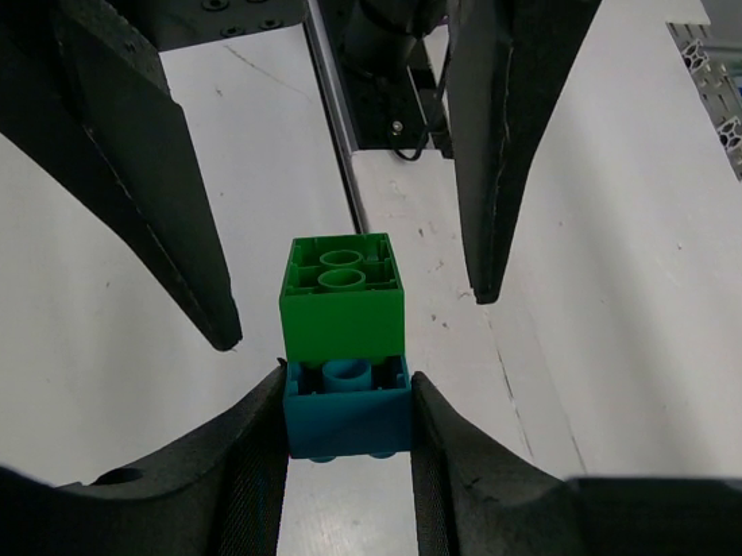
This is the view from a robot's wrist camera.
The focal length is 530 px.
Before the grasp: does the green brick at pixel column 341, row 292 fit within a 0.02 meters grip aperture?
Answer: no
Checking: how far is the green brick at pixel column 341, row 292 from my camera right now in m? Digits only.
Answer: 0.138
